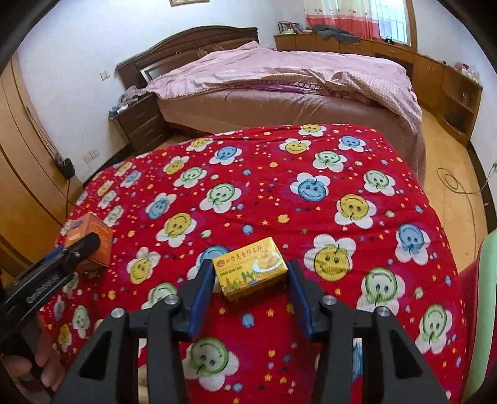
Question: What is the direct line distance between the cloth located at (280, 186) and the yellow green-bean-cake box located at (253, 267)?
A) 0.09 m
B) 0.14 m
Answer: A

Question: Not the length, the width: how wide is the yellow green-bean-cake box?
A) 0.25 m
B) 0.03 m
C) 0.12 m
D) 0.06 m
Answer: B

Question: Tell me how long the yellow green-bean-cake box is, end to end.
A) 0.03 m
B) 0.02 m
C) 0.04 m
D) 0.06 m
Answer: C

Question: From this vantage point, how far off is the yellow green-bean-cake box?
A) 0.05 m
B) 0.11 m
C) 0.24 m
D) 0.02 m
Answer: B

